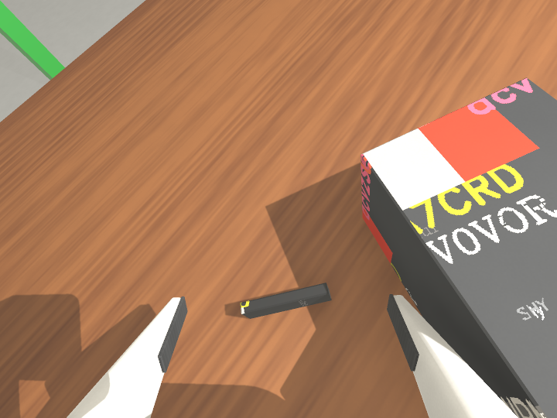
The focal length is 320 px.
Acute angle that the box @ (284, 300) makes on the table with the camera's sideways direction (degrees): 10
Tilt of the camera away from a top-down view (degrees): 31
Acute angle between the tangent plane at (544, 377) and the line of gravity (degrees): 90
